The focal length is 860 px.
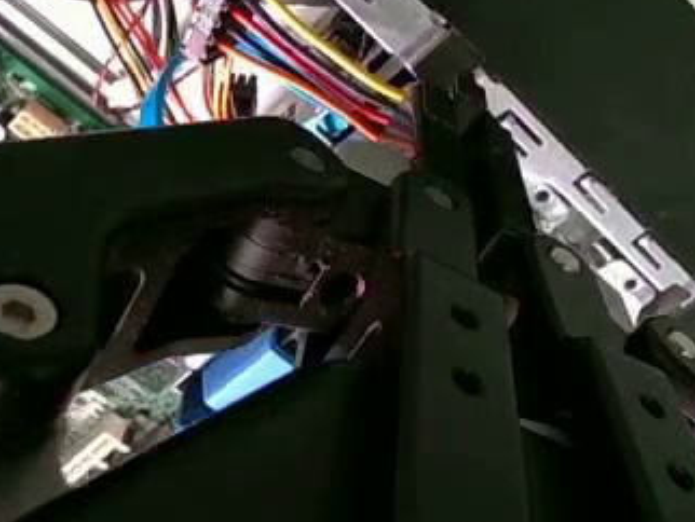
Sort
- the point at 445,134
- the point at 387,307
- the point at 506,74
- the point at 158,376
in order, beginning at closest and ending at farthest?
the point at 387,307, the point at 445,134, the point at 506,74, the point at 158,376

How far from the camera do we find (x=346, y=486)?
0.254 feet

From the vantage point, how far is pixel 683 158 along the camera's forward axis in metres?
0.175

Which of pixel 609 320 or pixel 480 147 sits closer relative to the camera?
pixel 609 320

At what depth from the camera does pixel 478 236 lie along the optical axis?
13.5 centimetres

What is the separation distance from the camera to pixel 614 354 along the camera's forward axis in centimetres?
10.1

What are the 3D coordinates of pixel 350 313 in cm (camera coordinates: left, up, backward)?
(-0.1, -0.7, -11.6)

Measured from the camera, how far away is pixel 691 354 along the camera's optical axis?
0.119m

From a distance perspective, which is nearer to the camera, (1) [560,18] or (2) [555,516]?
(2) [555,516]

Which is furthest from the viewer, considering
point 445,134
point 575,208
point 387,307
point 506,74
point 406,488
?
point 575,208

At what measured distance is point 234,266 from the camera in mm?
110

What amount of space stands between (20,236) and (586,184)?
0.134 meters

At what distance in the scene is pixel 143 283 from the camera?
3.83 inches

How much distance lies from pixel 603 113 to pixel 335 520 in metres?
0.121

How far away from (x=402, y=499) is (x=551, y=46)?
11.7 cm

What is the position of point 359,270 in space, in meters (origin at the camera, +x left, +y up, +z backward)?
(-0.002, -0.001, -0.115)

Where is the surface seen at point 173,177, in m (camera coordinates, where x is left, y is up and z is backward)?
(0.019, 0.009, -0.096)

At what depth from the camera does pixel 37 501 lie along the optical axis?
7.3 centimetres

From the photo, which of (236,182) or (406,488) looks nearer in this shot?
(406,488)

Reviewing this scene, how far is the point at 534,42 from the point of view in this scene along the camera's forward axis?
6.34 inches

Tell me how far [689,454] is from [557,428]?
0.015m

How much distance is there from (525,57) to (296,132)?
0.066m

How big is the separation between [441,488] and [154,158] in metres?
0.050
